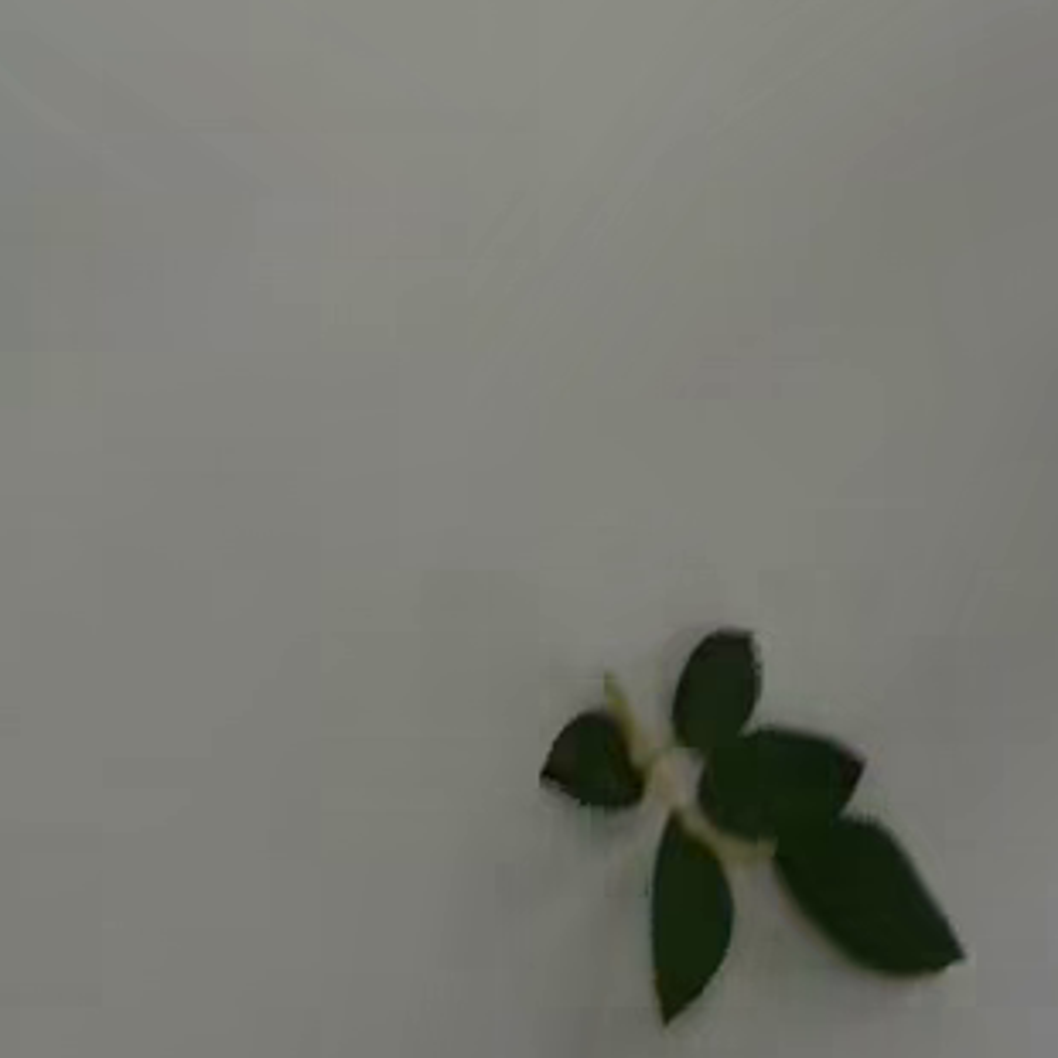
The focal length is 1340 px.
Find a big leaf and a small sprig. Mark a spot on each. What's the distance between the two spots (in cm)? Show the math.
Big leaf: at (858, 885), depth ≈ 39.3 cm
Small sprig: at (793, 803), depth ≈ 39.9 cm
Gap across the image ≈ 2.9 cm
Depth gap = 39.9 - 39.3 = 0.6 cm
Distance = √(gap across the image² + depth gap²) = √(2.9² + 0.6²) = 3.0 cm
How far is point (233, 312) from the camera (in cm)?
40.2
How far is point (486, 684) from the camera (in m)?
0.388
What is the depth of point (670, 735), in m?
0.398
